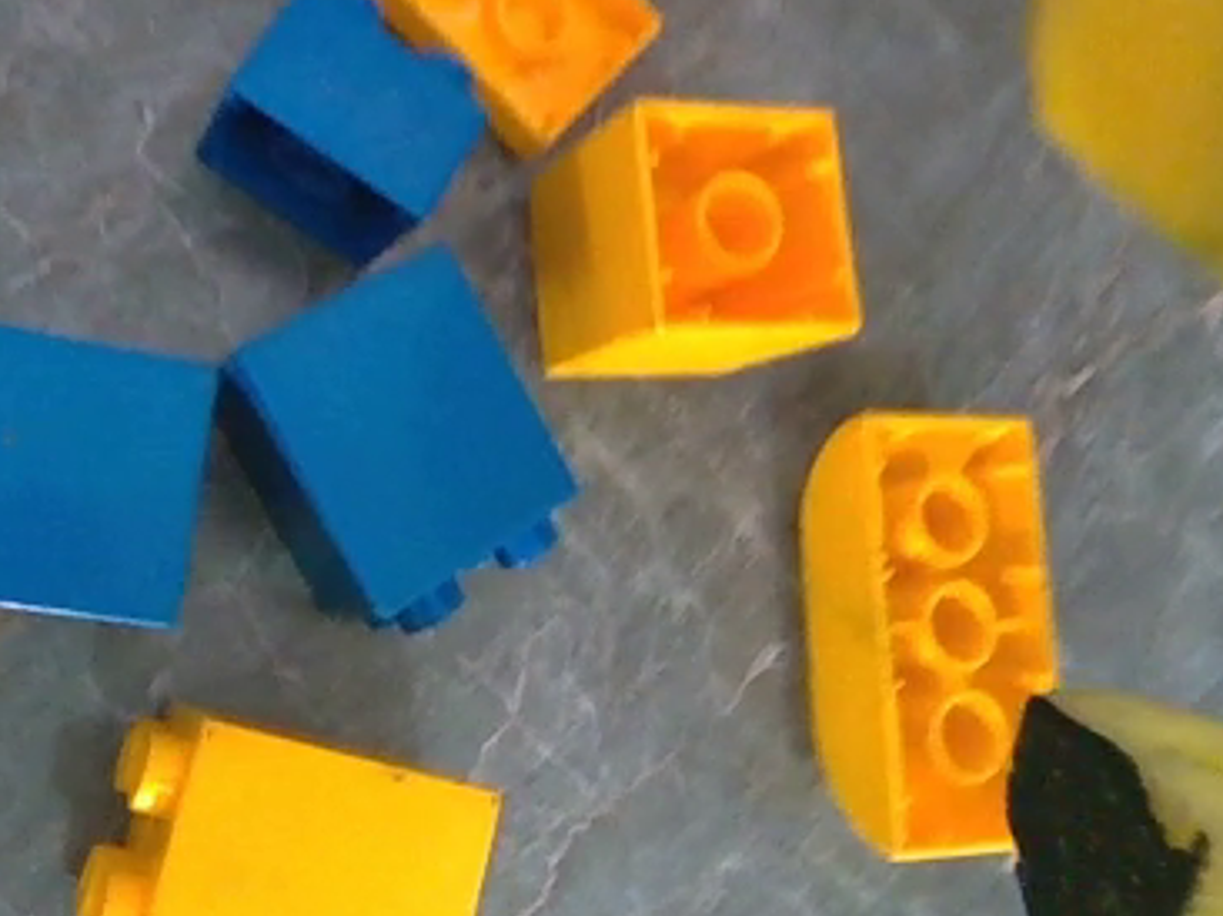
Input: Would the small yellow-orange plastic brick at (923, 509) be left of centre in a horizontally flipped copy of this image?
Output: yes
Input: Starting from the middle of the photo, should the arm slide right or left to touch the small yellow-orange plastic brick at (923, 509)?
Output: right
